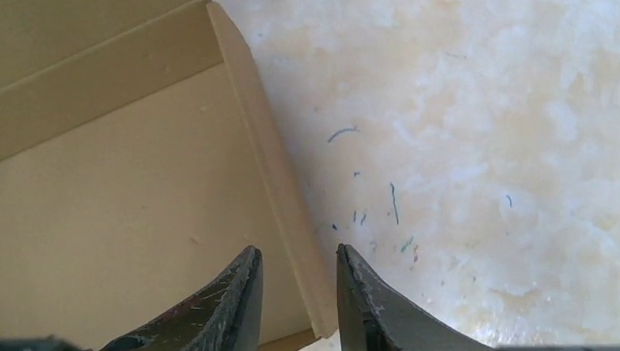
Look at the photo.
Estimate depth: the spot at (113, 214). Measure in inches. Answer in a sentence.
Answer:
The depth at the spot at (113, 214) is 11.9 inches.
Estimate depth: the spot at (155, 53). Measure in inches. Answer in a sentence.
Answer:
The depth at the spot at (155, 53) is 10.5 inches.
Estimate depth: the spot at (594, 31). Measure in inches. Answer in a sentence.
Answer:
The depth at the spot at (594, 31) is 10.8 inches.
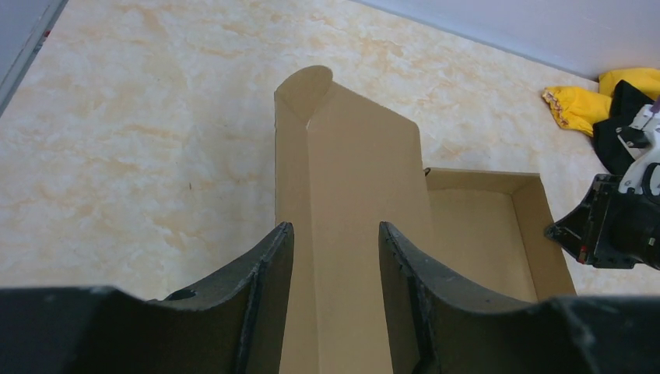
Estimate depth: the spot at (104, 123). Measure in inches. Answer in a sentence.
Answer:
The depth at the spot at (104, 123) is 15.5 inches.
Estimate depth: the spot at (558, 47). Measure in inches. Answer in a sentence.
Answer:
The depth at the spot at (558, 47) is 25.9 inches.
Estimate depth: the spot at (17, 62). Measure in inches. Answer in a sentence.
Answer:
The depth at the spot at (17, 62) is 15.6 inches.
